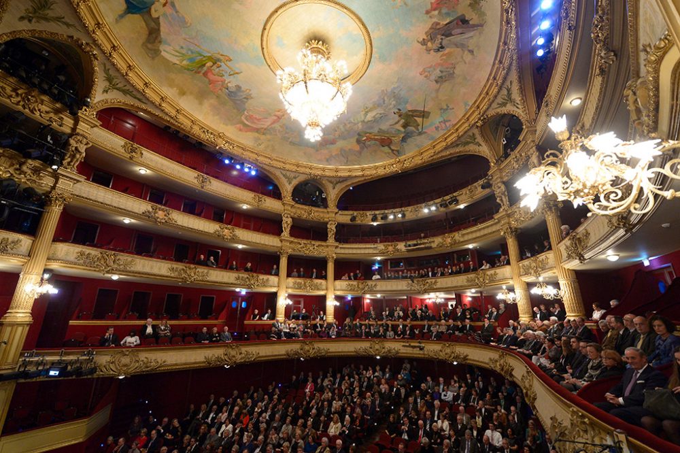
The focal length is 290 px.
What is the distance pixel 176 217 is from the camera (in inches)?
568

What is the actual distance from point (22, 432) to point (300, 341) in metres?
9.76

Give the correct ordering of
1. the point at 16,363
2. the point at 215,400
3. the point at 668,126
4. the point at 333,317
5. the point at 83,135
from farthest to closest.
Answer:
the point at 333,317 → the point at 215,400 → the point at 83,135 → the point at 16,363 → the point at 668,126

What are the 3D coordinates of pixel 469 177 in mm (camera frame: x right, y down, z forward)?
(8810, -3353, 19922)

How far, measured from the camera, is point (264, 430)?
32.5 ft

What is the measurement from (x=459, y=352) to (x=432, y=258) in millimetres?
8287

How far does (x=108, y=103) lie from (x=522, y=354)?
58.1 feet

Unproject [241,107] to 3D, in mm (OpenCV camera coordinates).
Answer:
(-5367, -6437, 15891)

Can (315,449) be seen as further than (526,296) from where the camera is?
No

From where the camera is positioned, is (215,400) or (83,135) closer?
(83,135)

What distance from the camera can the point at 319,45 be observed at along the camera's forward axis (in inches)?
504

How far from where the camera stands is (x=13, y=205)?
29.8 feet

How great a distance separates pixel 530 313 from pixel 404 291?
23.6 ft

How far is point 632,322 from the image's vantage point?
4859 millimetres

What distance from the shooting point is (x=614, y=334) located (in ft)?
17.5

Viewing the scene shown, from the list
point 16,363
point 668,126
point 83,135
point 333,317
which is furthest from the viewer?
point 333,317

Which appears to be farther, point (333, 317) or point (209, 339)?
point (333, 317)

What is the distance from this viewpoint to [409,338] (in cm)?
1483

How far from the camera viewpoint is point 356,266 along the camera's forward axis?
22.1 meters

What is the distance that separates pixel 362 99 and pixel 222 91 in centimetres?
722

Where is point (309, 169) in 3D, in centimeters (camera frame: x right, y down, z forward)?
(-208, -390, 2014)

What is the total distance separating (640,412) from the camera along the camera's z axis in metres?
2.98

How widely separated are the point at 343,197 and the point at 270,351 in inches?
535
